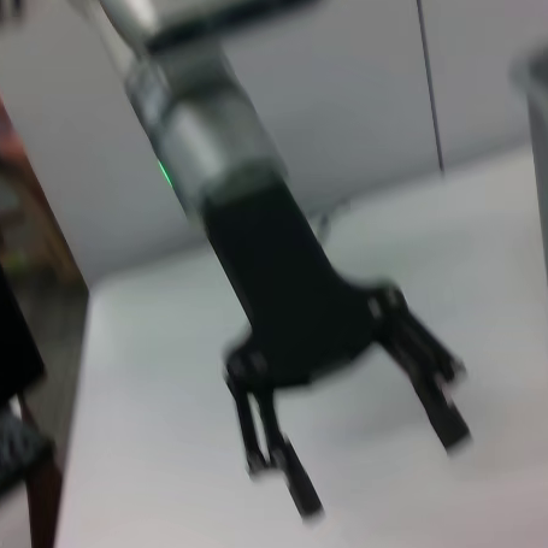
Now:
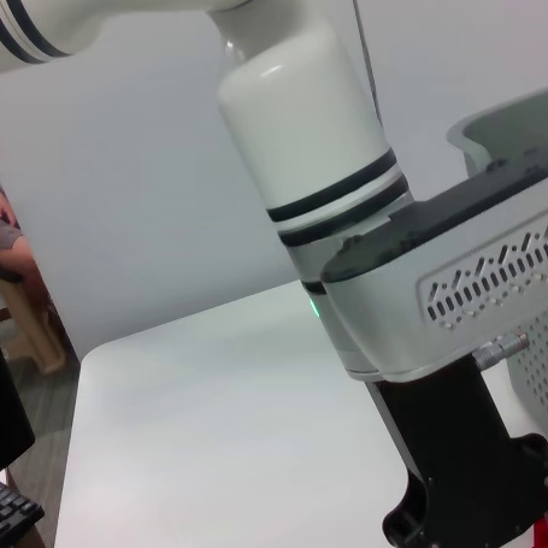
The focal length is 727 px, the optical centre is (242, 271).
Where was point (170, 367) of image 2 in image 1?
[183, 311]
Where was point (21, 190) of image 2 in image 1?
[22, 112]
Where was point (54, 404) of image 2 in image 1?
[73, 311]
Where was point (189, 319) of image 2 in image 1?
[205, 255]
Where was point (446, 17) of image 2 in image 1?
out of view
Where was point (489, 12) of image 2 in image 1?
out of view
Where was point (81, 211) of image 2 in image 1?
[88, 136]
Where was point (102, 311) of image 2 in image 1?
[113, 243]
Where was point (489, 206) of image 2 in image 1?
moved
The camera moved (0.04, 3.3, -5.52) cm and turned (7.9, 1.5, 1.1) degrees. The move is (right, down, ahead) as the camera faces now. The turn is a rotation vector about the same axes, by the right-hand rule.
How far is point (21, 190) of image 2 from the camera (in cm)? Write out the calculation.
In image 1: (22, 112)
Lens distortion: small
Without the rotation = (22, 112) rotated by (-7.9, -1.5, -1.1) degrees = (4, 218)
Parallax in y = 218 - 190 = 28 px
Pixels from centre = 218 - 271 = -53 px
Depth = (focal length * move down - pixels from centre * move ahead) / parallax = (727 * 3.3 - (-53) * (-5.52)) / 28 = (2399.1 - 292.56) / 28 = 2106.54 / 28 = 75.2 cm
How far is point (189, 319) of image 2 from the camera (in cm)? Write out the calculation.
In image 1: (205, 255)
Lens distortion: small
Without the rotation = (205, 255) rotated by (-7.9, -1.5, -1.1) degrees = (186, 357)
Parallax in y = 357 - 319 = 38 px
Pixels from centre = 357 - 271 = 86 px
Depth = (focal length * move down - pixels from centre * move ahead) / parallax = (727 * 3.3 - 86 * (-5.52)) / 38 = (2399.1 - (-474.72)) / 38 = 2873.82 / 38 = 75.6 cm
